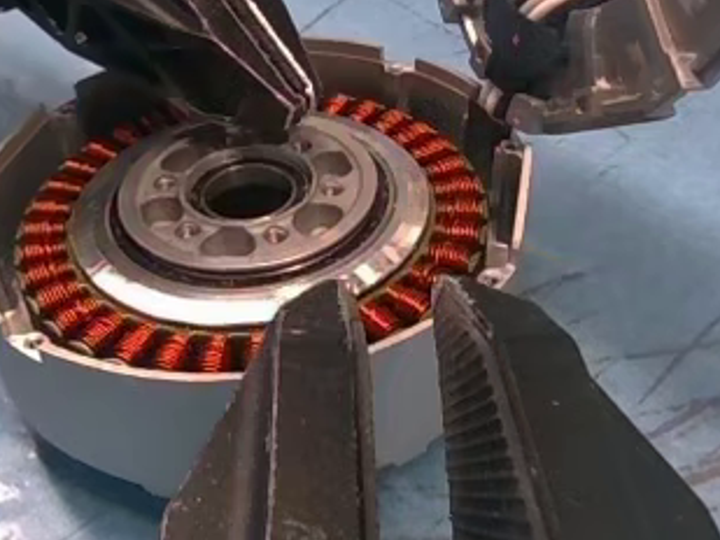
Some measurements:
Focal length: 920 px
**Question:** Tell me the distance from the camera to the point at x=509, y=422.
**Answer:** 76 mm.

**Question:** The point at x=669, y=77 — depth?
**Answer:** 120 mm.

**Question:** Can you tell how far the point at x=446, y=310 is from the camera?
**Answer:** 97 mm.

